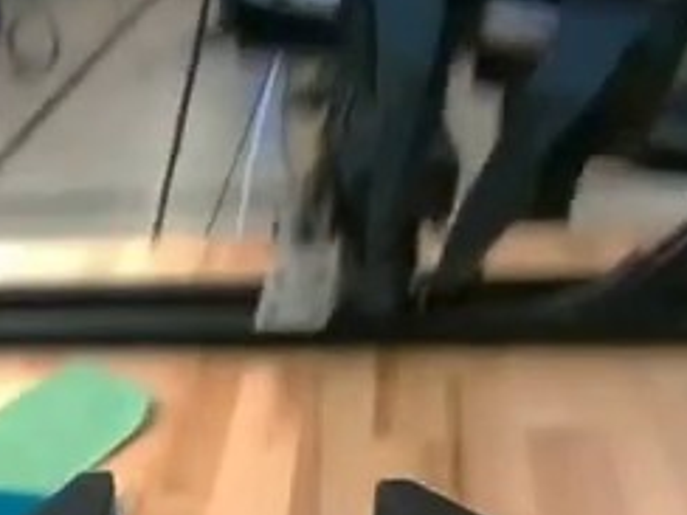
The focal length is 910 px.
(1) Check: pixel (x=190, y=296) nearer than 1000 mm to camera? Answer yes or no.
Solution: yes
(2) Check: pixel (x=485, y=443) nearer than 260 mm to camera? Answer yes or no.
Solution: no
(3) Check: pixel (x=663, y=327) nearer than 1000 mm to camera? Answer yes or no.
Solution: yes
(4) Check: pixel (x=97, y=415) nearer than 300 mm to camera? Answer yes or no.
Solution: no
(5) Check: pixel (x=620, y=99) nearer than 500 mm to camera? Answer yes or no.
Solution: yes
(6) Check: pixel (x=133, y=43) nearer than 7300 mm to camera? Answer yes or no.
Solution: yes
